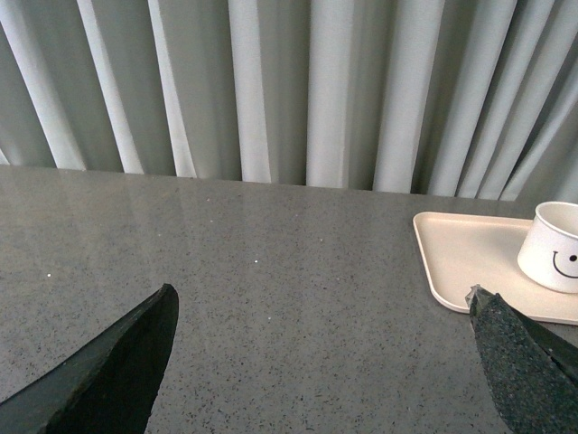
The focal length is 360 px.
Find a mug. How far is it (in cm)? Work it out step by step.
Location: (553, 259)
Opposite edges: (546, 202), (546, 287)
Apparent size = 287 − 202 = 85 px
Actual size ≈ 10.8 cm
Depth = focal length × actual size / apparent size = 360 × 10.8 / 85 = 45.7 cm
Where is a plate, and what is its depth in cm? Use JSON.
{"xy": [461, 262], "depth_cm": 49.7}
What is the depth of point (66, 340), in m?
0.375
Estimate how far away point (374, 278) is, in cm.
46.6
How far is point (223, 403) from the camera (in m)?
0.316
